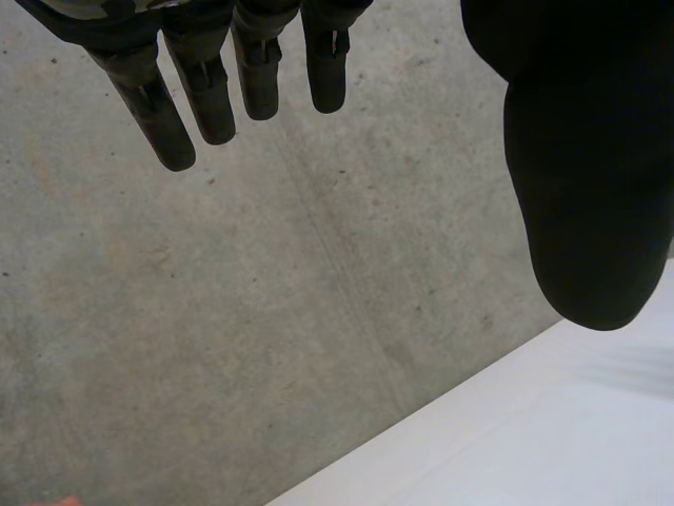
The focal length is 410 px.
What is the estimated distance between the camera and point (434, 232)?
753 mm

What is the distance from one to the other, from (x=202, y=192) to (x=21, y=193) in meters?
0.249

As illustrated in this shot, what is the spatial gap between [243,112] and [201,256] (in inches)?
9.84

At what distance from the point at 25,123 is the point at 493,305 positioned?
81.6 cm

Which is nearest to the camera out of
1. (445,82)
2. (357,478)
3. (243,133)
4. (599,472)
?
(599,472)

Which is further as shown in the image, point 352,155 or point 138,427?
point 352,155

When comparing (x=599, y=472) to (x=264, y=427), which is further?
(x=264, y=427)

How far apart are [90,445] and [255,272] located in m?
0.335

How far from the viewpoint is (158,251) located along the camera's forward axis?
62.8cm

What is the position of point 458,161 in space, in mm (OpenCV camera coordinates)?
(229, -180, 783)

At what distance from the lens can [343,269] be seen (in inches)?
27.61

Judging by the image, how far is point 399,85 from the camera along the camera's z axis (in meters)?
0.767

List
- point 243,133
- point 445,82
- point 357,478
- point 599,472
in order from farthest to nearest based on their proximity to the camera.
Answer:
point 445,82 > point 243,133 > point 357,478 > point 599,472

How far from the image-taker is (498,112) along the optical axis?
2.692 feet

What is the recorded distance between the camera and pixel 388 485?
20.66 inches

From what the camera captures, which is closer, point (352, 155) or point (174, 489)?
point (174, 489)

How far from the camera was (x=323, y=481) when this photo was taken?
61.5cm

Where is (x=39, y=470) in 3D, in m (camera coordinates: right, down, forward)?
(-0.407, 0.292, 0.559)

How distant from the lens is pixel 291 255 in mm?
680

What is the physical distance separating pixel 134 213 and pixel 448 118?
0.579 m

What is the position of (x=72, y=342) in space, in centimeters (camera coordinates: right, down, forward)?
(-38.0, 12.2, 58.5)

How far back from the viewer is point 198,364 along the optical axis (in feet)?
2.052

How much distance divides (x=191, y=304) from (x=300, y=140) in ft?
1.062
